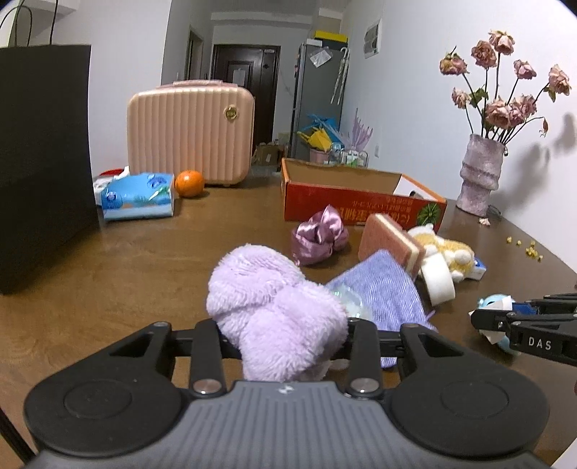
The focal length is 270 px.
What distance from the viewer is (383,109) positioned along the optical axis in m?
1.80

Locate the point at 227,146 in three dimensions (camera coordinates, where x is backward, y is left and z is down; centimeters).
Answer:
(-56.9, 13.4, -21.3)

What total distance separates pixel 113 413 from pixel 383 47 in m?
2.44

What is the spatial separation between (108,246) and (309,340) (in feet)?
1.24

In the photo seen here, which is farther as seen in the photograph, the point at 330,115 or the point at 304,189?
the point at 330,115

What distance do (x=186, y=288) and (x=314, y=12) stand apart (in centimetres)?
466.5

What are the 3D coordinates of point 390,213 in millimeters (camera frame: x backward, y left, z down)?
(-476, -191, -53)

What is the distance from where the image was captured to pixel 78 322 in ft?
0.69

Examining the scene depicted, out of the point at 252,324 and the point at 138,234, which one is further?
the point at 138,234

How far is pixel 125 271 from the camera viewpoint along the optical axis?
29.8cm

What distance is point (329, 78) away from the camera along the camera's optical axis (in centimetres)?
269.4

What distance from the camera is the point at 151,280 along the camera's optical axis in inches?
11.47

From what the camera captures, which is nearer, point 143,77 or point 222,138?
point 222,138

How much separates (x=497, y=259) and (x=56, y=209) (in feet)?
2.63

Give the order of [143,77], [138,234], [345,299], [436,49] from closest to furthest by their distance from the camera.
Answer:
[345,299], [138,234], [436,49], [143,77]

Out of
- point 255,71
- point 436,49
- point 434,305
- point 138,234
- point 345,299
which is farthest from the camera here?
point 255,71

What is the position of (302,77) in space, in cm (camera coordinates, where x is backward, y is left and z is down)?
(-267.2, -16.9, -187.3)

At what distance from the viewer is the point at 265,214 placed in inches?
19.73

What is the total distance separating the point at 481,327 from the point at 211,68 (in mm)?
5105

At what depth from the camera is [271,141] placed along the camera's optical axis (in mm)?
4720

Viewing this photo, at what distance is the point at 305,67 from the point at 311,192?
9.458 ft

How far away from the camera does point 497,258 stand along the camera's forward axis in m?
0.43

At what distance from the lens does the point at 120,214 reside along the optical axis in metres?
0.41
